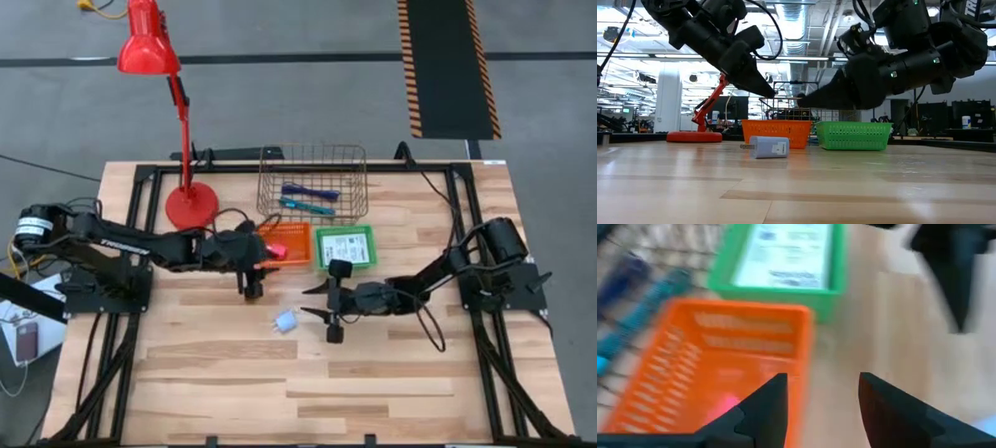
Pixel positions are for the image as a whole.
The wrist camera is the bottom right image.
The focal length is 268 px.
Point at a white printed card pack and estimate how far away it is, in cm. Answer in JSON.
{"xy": [782, 249], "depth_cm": 26.7}
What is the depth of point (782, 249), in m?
0.27
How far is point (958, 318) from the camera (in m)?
0.15
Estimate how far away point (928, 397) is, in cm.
21.3
